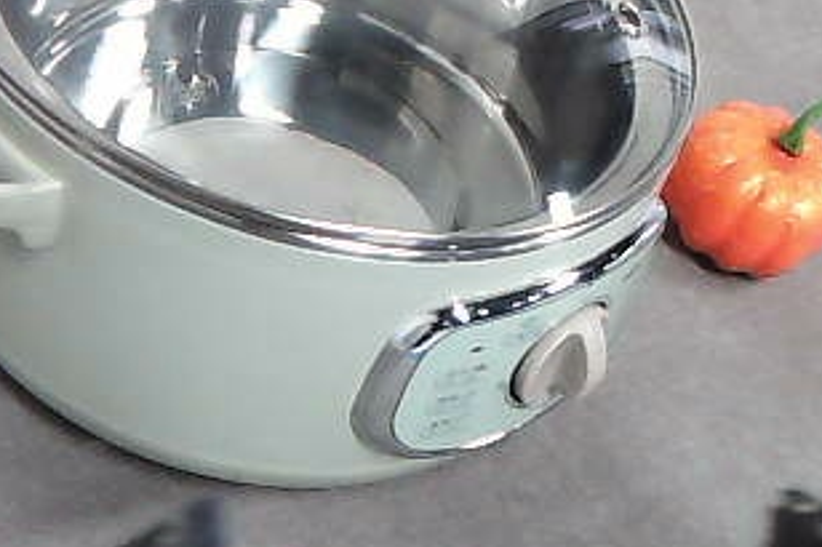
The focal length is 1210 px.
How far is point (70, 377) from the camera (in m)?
0.363
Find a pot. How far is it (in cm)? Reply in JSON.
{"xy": [305, 86], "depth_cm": 50.6}
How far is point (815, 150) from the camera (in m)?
0.554
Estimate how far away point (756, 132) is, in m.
0.544
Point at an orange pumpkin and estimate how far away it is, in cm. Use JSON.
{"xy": [756, 201], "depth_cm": 52.6}
